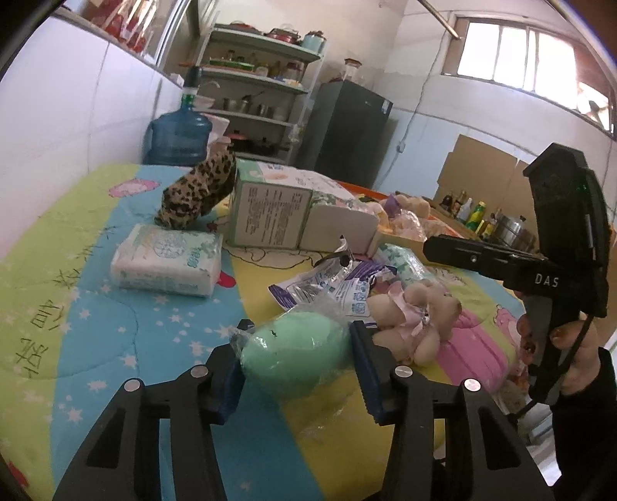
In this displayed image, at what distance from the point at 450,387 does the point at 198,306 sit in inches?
5.77

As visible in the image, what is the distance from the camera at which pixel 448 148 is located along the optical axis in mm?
1502

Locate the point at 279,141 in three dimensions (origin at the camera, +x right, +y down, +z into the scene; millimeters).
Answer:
(-239, -1199, 2116)

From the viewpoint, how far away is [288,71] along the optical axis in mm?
1687

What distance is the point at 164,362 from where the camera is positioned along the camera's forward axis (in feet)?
0.339

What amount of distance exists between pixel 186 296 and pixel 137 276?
37 millimetres

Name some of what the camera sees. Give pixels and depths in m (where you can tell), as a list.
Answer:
- leopard-print cloth (198, 192): 0.166 m
- pink teddy bear (412, 328): 0.146 m
- crinkled purple packets (328, 285)
- cartoon quilt (69, 269)
- green box (269, 208): 0.201 m
- tissue pack (166, 262): 0.136 m

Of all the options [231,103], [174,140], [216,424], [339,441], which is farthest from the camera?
[231,103]

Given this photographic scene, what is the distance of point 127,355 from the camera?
9.6 cm

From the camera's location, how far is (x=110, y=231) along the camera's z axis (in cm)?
17.2

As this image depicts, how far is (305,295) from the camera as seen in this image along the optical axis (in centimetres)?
15.6

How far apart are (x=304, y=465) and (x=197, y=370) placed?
6.7 cm

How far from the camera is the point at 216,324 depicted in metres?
0.137

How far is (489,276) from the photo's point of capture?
11.9 cm

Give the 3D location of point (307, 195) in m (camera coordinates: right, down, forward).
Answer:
(0.003, -0.061, 0.205)

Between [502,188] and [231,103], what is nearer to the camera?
[502,188]

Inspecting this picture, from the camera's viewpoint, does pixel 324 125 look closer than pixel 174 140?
No
